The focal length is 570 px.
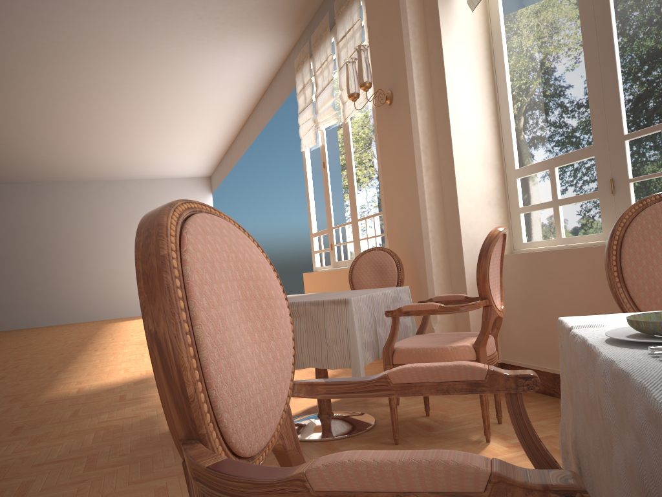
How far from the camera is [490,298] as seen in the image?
2.45 metres

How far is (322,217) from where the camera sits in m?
7.21

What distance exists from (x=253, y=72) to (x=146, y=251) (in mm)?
8827

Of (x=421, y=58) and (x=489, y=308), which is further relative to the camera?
(x=421, y=58)

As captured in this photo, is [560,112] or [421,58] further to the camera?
[421,58]

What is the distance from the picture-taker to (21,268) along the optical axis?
15783 mm

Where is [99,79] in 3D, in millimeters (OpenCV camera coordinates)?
(-3501, -2657, 8685)

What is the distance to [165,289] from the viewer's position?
67 centimetres

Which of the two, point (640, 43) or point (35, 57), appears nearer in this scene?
point (640, 43)

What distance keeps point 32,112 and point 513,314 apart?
9426 millimetres

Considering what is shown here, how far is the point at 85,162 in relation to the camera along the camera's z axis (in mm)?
14095

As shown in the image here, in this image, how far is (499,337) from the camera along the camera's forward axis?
3565mm

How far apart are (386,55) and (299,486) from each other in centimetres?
378

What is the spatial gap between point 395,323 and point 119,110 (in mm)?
9167

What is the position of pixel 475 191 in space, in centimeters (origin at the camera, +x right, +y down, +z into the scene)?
(90, -40, 357)

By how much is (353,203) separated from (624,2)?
3704mm

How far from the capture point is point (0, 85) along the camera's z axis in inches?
336

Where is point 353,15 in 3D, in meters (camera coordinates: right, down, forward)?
(0.22, -2.36, 5.64)

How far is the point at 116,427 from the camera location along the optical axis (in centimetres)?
339

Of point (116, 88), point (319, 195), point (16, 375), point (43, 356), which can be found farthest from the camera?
point (116, 88)

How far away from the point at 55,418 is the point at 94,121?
27.2 feet

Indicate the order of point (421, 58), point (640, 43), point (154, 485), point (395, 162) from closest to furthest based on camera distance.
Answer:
point (154, 485), point (640, 43), point (421, 58), point (395, 162)

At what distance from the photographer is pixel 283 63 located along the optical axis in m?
8.69
